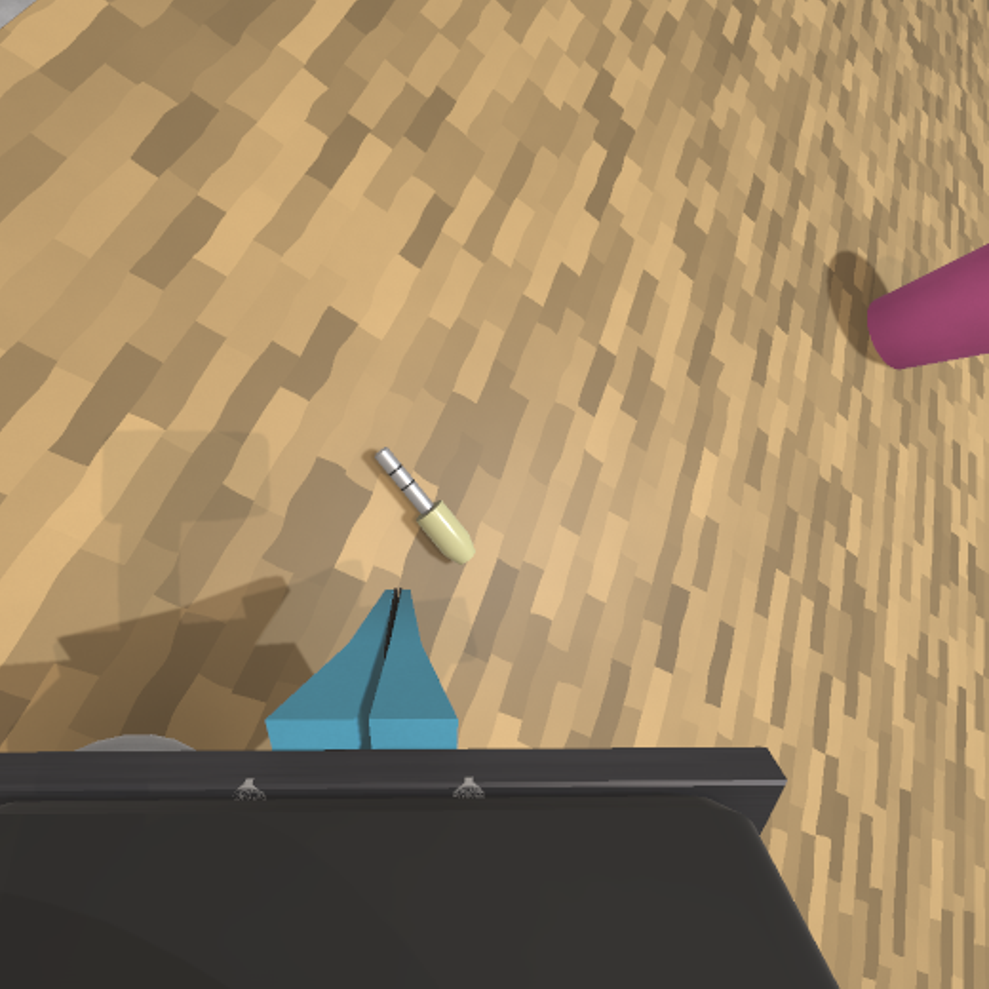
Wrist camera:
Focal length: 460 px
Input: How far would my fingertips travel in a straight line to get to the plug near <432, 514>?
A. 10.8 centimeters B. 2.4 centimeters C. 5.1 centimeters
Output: C
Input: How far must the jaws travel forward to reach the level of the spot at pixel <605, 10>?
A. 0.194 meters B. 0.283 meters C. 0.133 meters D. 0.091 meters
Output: B
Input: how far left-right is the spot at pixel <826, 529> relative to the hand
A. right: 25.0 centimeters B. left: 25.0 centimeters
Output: A
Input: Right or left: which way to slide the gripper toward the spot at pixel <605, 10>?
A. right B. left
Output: A
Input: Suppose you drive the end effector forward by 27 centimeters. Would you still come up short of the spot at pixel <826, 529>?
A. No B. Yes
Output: A
